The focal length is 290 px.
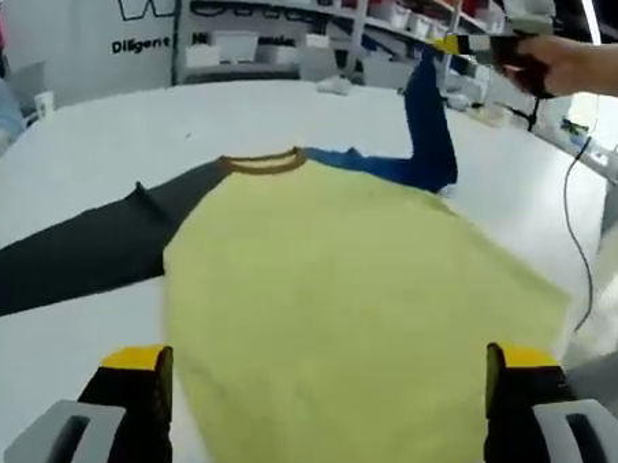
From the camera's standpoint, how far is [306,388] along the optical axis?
164 mm

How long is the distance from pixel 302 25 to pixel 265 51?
64.1cm

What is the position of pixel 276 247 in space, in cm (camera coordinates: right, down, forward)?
(-3.0, 1.5, 26.6)

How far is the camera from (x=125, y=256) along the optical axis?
224 millimetres

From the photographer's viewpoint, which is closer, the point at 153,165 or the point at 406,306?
the point at 406,306

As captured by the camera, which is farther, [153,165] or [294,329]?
[153,165]

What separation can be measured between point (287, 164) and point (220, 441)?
1.151 feet

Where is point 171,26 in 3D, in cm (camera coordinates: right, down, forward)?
(-121.6, -173.9, 183.2)

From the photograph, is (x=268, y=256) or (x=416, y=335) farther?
(x=268, y=256)

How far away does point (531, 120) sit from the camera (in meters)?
1.549

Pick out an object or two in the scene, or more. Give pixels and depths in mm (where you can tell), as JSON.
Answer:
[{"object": "white table", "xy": [70, 157]}, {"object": "brown collar", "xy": [263, 161], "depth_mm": 406}, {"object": "yellow shirt", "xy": [343, 314], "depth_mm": 215}, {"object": "cable", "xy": [588, 272]}]

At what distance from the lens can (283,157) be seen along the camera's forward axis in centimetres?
42.5

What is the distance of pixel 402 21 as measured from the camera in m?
2.366

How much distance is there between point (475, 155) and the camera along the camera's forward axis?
623 mm

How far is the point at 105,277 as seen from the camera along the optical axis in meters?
0.201

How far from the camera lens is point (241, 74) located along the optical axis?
7.268 feet

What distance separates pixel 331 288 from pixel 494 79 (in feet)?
17.644

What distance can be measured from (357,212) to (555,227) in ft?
1.267
